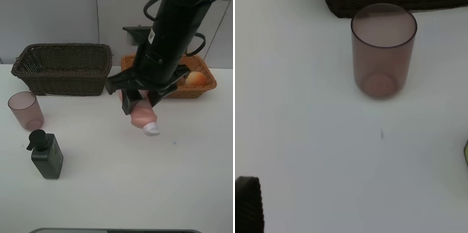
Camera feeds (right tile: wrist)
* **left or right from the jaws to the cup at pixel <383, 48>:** right
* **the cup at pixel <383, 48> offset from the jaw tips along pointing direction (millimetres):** 237
